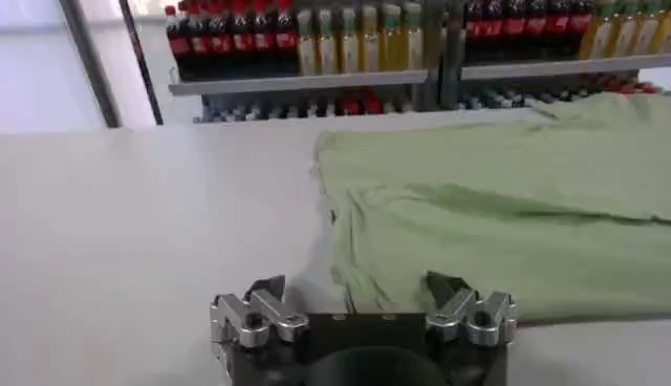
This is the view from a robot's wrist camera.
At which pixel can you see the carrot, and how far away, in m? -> This image doesn't seem to have a carrot in it.
